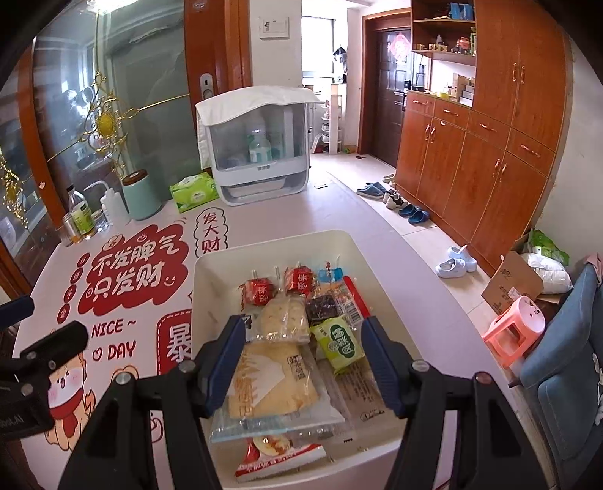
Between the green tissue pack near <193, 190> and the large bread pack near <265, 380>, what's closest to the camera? the large bread pack
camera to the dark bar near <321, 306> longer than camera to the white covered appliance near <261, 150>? no
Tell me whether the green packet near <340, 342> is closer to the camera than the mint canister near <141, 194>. yes
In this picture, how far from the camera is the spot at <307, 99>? 0.469 metres
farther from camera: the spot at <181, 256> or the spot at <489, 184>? the spot at <489, 184>
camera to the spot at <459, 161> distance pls 1.297 metres
